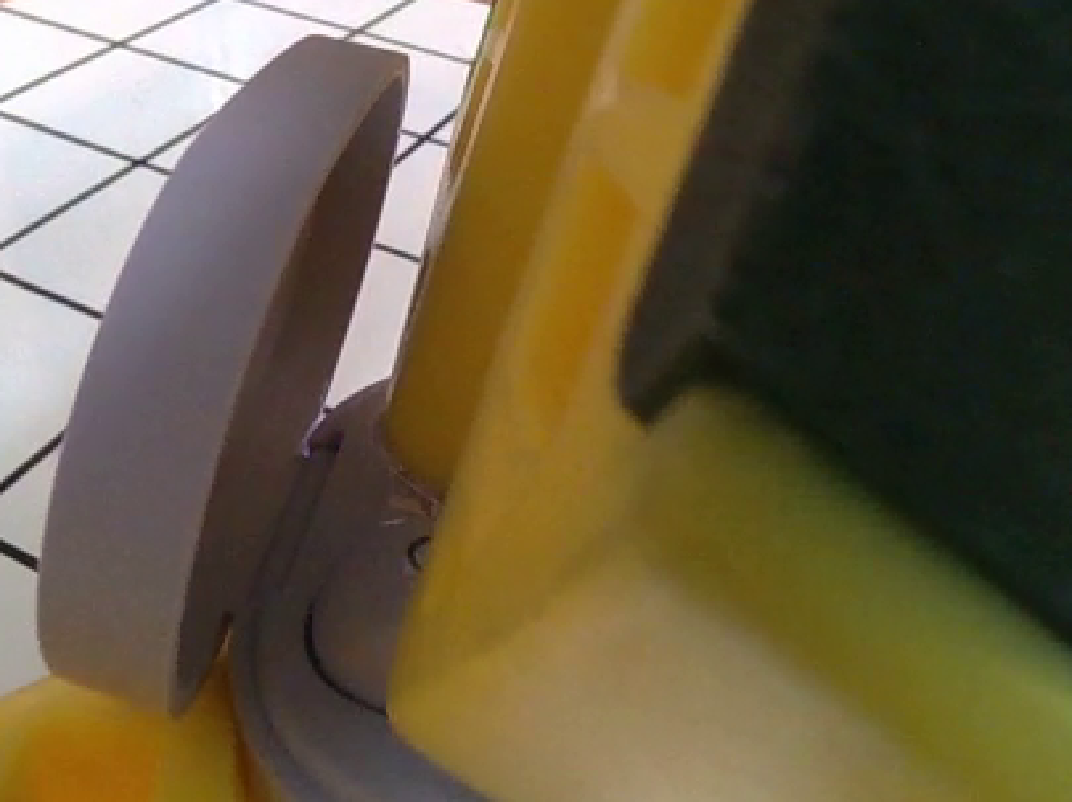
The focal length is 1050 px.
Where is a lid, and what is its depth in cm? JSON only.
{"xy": [215, 350], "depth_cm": 5.4}
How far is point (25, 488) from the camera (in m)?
0.325
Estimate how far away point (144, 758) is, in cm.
6.6
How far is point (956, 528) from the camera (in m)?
0.028
